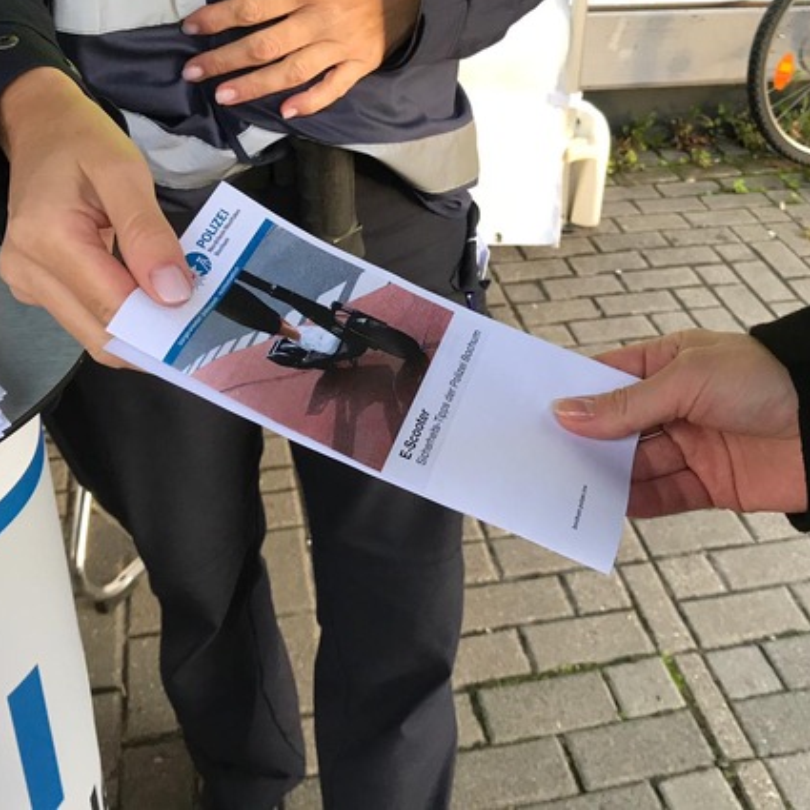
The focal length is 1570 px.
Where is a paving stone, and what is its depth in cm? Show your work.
Position in the image: (637, 749)
Edge pixels: (572, 759), (704, 740)
Size in pixels = sqrt((704 - 572)^2 + (759 - 740)^2) = 133 px
True size ≈ 17.3 cm
Depth = focal length * true size / size in pixels = 1570 * 17.3 / 133 = 204.2 cm
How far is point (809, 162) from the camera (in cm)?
385.8
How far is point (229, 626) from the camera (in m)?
1.683
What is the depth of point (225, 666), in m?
1.693
